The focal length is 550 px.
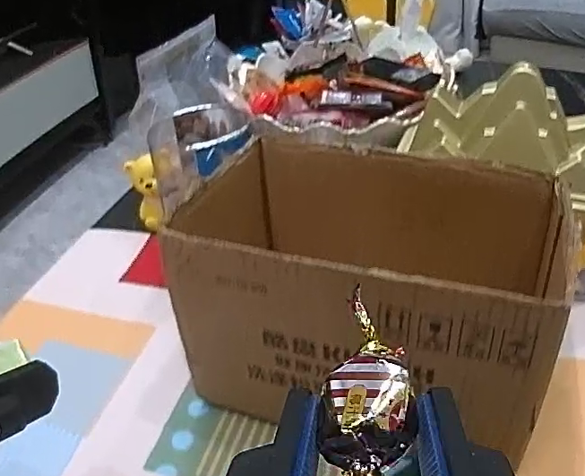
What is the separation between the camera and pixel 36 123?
5.037 ft

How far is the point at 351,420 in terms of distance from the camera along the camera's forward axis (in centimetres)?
10.7

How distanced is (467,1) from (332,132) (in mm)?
2259

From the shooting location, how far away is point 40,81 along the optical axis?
1514 mm

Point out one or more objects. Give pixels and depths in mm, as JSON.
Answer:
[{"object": "red-and-gold foil candy", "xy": [365, 401], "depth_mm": 109}]

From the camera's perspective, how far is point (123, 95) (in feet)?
6.72

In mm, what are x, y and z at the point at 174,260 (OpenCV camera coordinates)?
(-70, 13, 320)

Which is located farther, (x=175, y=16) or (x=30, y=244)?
(x=175, y=16)

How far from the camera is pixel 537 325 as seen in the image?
0.795 ft

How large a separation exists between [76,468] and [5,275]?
1.11m

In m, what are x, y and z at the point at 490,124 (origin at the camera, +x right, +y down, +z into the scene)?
(0.161, -0.095, 0.429)

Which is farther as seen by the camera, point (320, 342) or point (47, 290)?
point (47, 290)

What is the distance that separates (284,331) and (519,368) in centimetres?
13.2

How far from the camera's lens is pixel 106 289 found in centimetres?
53.3

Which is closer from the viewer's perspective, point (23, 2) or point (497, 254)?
point (497, 254)

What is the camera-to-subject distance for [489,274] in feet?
1.32

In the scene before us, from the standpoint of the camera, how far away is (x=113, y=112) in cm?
200.5

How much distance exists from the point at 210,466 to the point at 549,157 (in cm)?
34.9
